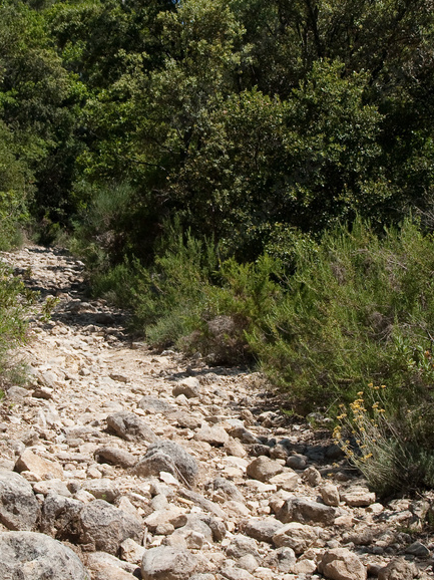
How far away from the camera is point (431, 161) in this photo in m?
10.4

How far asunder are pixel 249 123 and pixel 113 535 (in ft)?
26.8

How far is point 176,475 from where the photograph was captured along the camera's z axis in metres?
5.08

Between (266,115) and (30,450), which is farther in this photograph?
(266,115)

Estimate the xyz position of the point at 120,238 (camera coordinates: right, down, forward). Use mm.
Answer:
(-1795, -967, 13645)

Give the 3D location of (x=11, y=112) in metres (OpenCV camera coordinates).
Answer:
(-6.55, -5.64, 22.98)

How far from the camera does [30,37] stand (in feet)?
80.6

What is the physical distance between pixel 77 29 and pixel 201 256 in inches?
558

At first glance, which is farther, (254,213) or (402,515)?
(254,213)

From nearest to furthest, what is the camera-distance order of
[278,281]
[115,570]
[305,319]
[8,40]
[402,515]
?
1. [115,570]
2. [402,515]
3. [305,319]
4. [278,281]
5. [8,40]

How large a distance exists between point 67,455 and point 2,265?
2785 mm

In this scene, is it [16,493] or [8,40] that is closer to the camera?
[16,493]

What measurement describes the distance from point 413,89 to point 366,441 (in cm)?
716

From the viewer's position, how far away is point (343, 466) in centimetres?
564

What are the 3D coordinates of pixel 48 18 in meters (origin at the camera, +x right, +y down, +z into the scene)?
(-6.64, -10.69, 28.23)

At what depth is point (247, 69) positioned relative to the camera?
13554 mm

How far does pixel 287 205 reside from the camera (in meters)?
10.5

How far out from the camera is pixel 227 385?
7.88 metres

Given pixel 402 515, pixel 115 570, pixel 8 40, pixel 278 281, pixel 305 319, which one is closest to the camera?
pixel 115 570

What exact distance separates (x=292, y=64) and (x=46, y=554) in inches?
419

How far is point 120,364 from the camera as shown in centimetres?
867

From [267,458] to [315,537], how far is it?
1.27 metres

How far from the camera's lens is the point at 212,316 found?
901 centimetres
